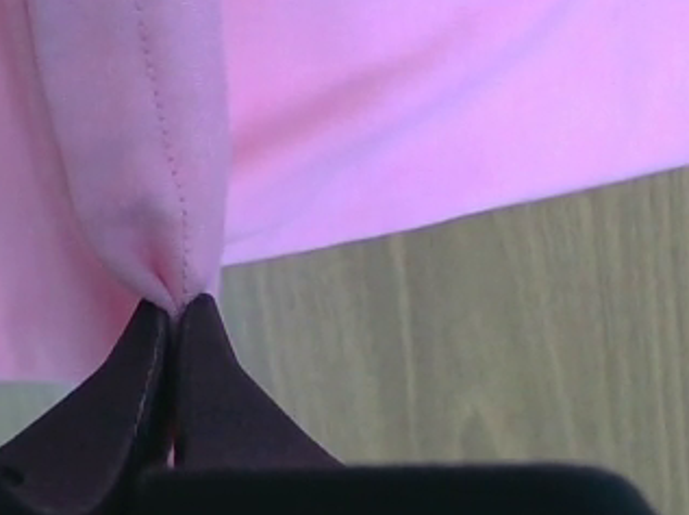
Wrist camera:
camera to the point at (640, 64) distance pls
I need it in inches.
10.0 in
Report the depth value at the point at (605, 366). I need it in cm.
28.7 cm
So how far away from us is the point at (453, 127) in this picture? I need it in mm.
238 mm
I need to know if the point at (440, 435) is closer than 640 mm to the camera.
yes
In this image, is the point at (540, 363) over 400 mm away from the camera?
no
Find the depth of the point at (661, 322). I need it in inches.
11.5 in
